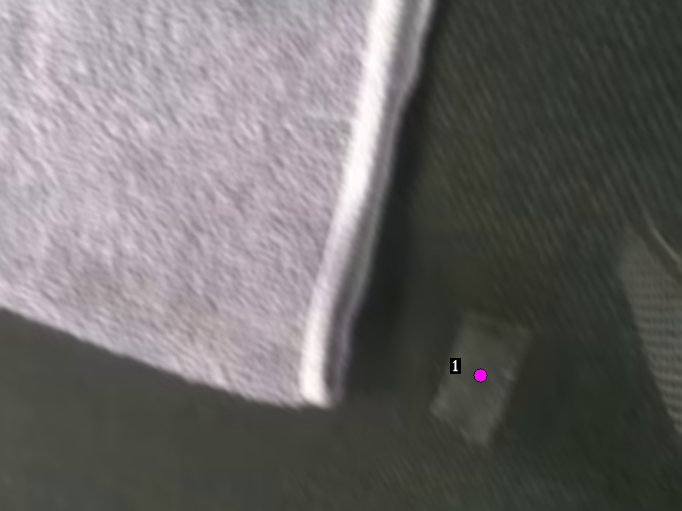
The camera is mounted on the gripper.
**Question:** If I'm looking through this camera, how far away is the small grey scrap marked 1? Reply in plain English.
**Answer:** The small grey scrap marked 1 sits about 7.4 in away.

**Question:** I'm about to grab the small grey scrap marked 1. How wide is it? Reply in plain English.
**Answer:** Close to 0.5 in.

